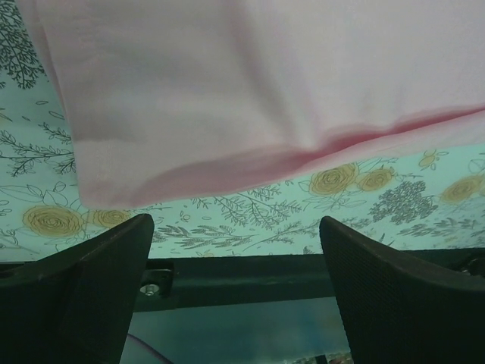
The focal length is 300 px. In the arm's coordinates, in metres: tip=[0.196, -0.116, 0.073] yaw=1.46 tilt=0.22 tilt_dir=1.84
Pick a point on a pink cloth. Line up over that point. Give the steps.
Pink cloth: pixel (192, 98)
Spot straight below the gripper: (215, 145)
Error right in the picture ≈ -0.011 m
Error up in the picture ≈ 0.036 m
Picture right, in the arm's axes = (cos(yaw), sin(yaw)) = (cos(1.46), sin(1.46)) = (0.111, 0.994)
Picture up, in the arm's axes = (-sin(yaw), cos(yaw)) = (-0.994, 0.111)
Move = error right × picture right + error up × picture up = -0.011 × (0.111, 0.994) + 0.036 × (-0.994, 0.111) = (-0.037, -0.007) m
Goal = tip + move = (0.196, -0.116) + (-0.037, -0.007) = (0.159, -0.123) m
Length of the move = √((-0.037)² + (-0.007)²) = 0.038 m
Lined up to begin with (within 0.02 m)? 0.038 ≥ 0.02, so no
